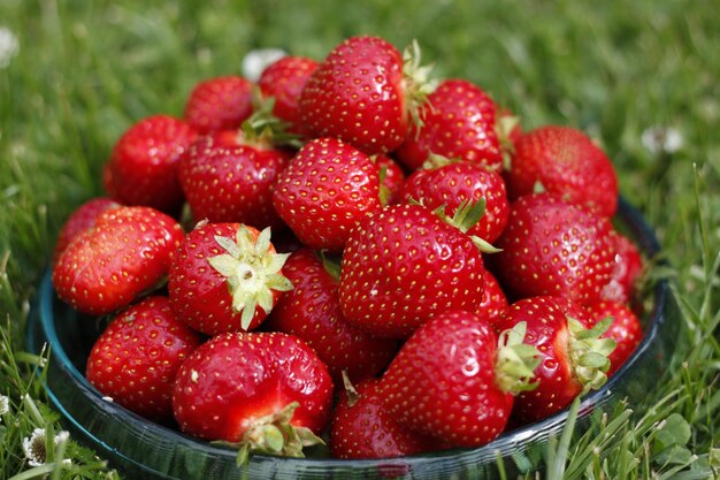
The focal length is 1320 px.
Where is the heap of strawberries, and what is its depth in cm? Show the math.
Position in the image: (352, 263)
Edges: (58, 258), (637, 267)
Span in pixels = sqrt((637 - 58)^2 + (267 - 258)^2) = 579 px
True span: about 15.9 cm
Depth = focal length * true span / span in pixels = 1320 * 15.9 / 579 = 36.2 cm
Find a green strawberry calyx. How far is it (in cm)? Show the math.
Position in the image: (274, 436)
Edges: (215, 442), (312, 431)
Span in pixels = sqrt((312 - 215)^2 + (442 - 431)^2) = 98 px
True span: about 2.4 cm
Depth = focal length * true span / span in pixels = 1320 * 2.4 / 98 = 32.3 cm
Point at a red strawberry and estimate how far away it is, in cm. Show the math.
Position in the image: (254, 393)
Edges: (175, 387), (331, 400)
Span in pixels = sqrt((331 - 175)^2 + (400 - 387)^2) = 157 px
True span: about 4.0 cm
Depth = focal length * true span / span in pixels = 1320 * 4.0 / 157 = 33.6 cm
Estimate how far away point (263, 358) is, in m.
0.336
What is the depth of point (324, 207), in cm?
35.9
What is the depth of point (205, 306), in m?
0.350
